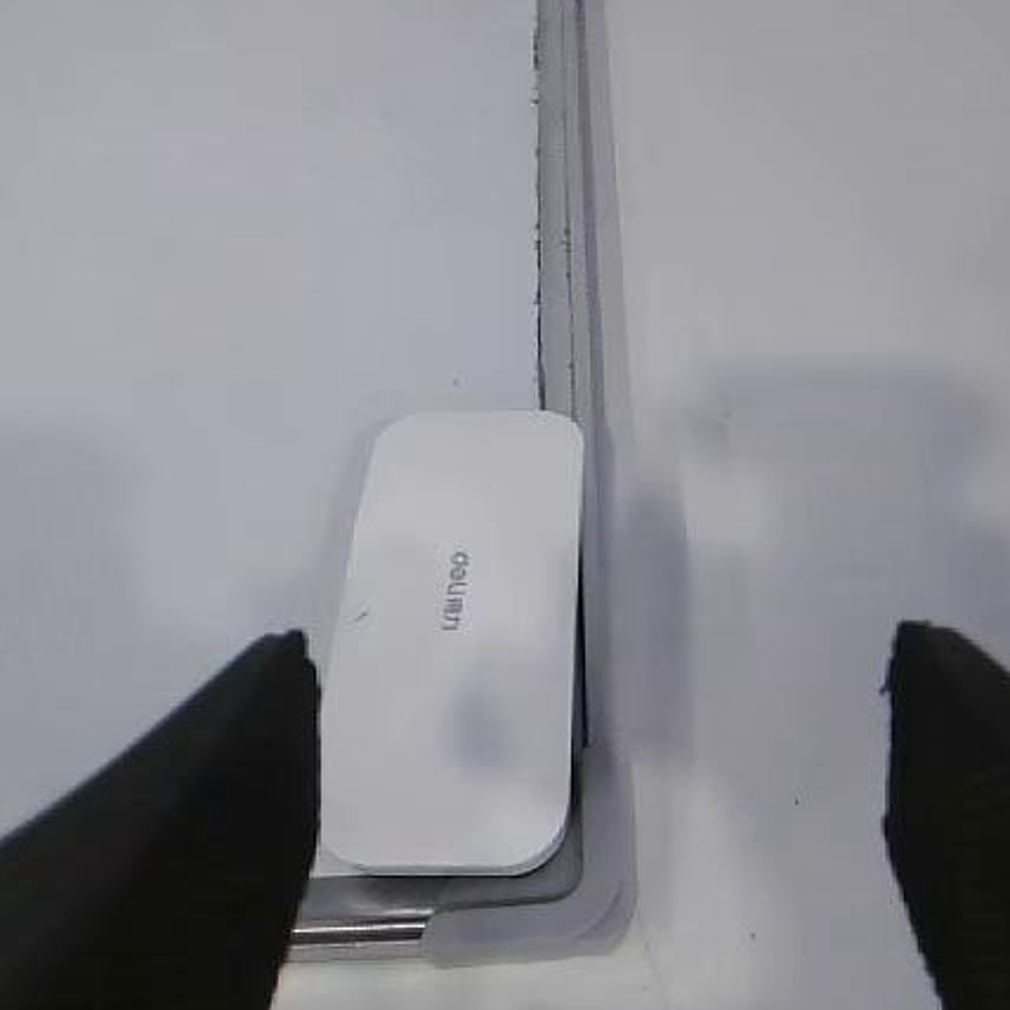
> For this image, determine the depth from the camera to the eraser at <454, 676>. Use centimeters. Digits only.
27.9
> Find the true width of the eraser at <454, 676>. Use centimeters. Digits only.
6.0
